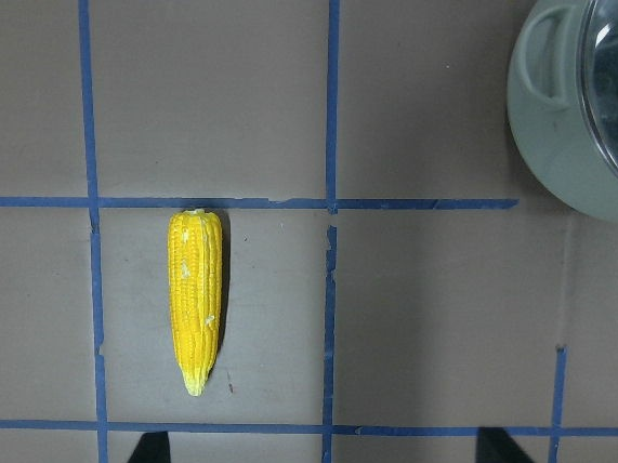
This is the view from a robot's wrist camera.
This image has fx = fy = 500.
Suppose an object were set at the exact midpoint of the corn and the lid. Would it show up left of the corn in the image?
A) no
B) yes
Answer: A)
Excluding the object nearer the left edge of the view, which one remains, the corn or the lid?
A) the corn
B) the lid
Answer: B)
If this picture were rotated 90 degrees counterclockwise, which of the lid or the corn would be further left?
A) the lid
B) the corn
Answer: A)
